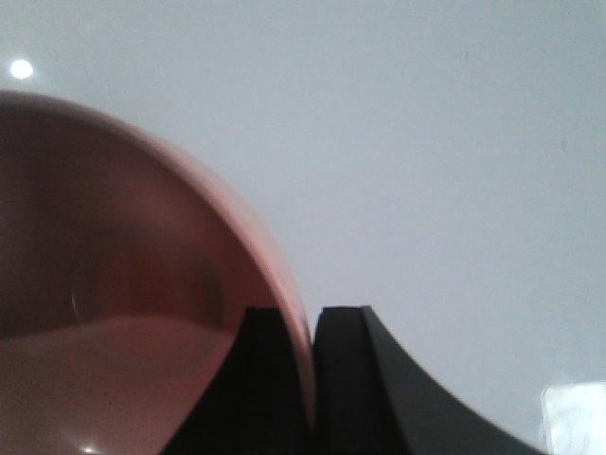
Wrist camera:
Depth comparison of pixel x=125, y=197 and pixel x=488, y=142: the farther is pixel x=488, y=142.
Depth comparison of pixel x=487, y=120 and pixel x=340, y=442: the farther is pixel x=487, y=120.
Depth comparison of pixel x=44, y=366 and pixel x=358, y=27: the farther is pixel x=358, y=27.
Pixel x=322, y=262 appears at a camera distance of 29 centimeters.
